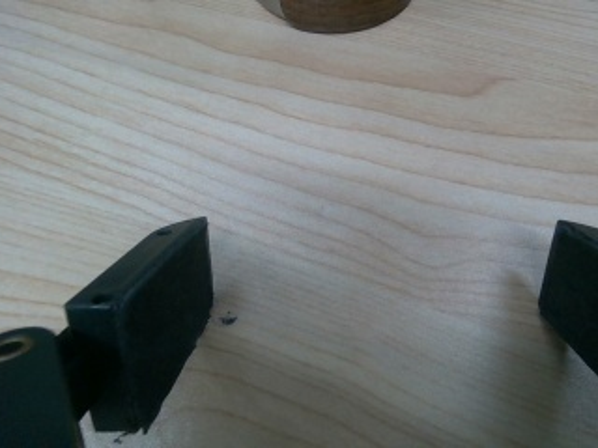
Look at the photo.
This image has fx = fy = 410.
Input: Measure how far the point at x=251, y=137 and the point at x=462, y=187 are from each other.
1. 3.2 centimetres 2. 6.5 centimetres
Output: 2
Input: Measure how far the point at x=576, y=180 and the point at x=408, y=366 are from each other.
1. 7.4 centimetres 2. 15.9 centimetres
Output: 1
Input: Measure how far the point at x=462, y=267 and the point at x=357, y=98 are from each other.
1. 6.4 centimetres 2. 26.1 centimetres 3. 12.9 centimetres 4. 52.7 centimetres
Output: 1
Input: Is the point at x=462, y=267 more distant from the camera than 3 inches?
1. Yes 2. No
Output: 1
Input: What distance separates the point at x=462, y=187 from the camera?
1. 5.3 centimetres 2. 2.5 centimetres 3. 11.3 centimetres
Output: 3
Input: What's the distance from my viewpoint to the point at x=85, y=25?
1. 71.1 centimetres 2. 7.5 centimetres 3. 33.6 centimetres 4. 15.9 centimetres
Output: 4
